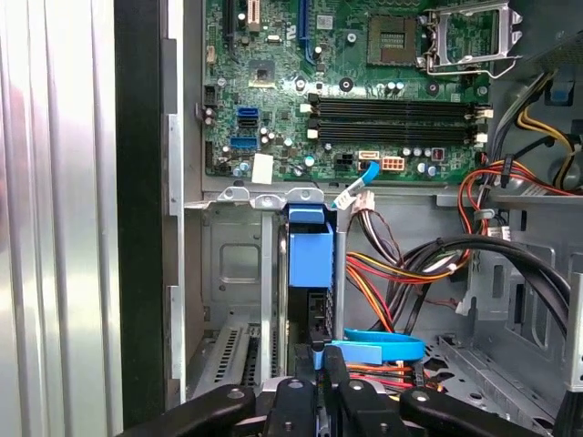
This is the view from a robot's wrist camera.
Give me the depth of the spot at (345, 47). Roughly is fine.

31 centimeters

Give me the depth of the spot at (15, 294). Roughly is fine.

33 centimeters

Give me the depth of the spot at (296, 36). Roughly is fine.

31 centimeters

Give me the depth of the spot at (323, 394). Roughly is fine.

14 centimeters

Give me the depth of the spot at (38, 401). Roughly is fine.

34 centimeters

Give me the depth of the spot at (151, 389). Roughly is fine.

16 centimeters

